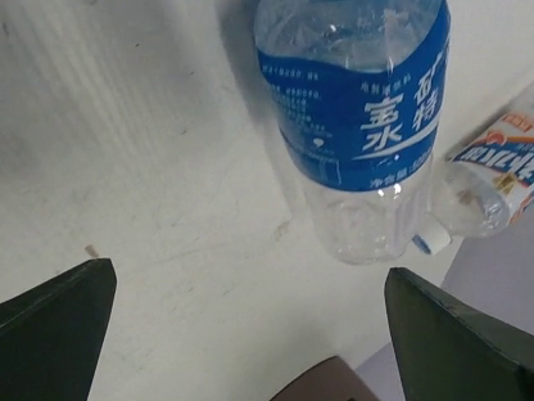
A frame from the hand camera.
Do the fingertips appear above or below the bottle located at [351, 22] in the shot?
Below.
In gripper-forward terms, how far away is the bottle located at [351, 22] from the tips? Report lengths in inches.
2.2in.
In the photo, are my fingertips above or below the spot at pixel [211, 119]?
Below.
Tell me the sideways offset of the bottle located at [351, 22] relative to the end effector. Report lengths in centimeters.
3.0cm right.
